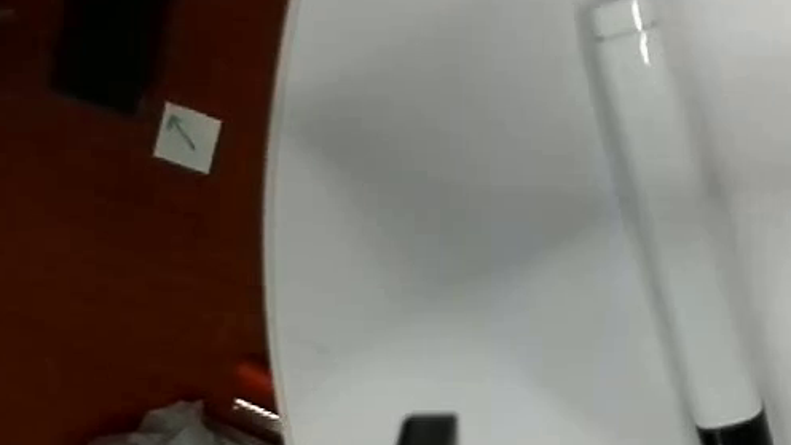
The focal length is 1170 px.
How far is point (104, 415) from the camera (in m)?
1.122
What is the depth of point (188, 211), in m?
1.036
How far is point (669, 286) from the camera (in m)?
0.280
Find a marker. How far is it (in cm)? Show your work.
Pixel: (651, 137)
Endpoints: (649, 280), (725, 258)
Apparent span = sqrt((725 - 649)**2 + (280 - 258)**2) = 79 px
Real span ~ 1.9 cm
Depth = focal length * real span / apparent span = 1170 * 1.9 / 79 = 28.1 cm
